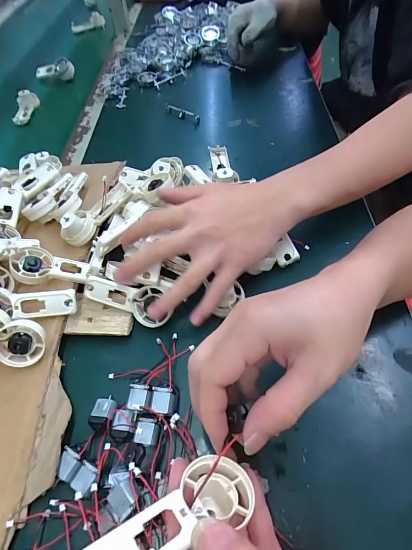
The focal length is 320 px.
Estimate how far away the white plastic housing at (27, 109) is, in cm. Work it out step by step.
Opposite edges: (28, 89), (20, 126)
Actual span ≈ 7.0 cm
Span in pixels = √((28 − 20)² + (126 − 89)²) = 38 px
Depth = focal length × actual span / span in pixels = 320 × 7.0 / 38 = 58.9 cm
